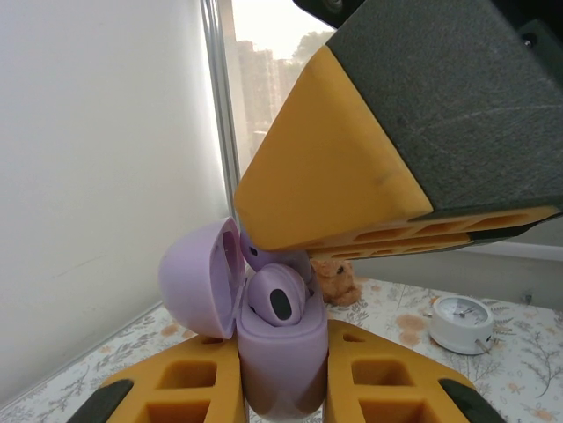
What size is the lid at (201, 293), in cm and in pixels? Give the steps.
Actual span ~ 2.3 cm
Opposite edges: (201, 228), (201, 333)
Span in the image = 333 - 228 = 105 px
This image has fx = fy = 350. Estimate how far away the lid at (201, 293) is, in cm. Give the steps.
Distance from the camera = focal length * actual span / span in the image = 350 * 2.3 / 105 = 7.7 cm
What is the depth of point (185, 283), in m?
0.071
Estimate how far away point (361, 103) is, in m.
0.060
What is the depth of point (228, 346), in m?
0.074
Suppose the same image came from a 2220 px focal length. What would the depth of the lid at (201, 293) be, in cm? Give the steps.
Distance from the camera = focal length * actual span / span in the image = 2220 * 2.3 / 105 = 48.6 cm
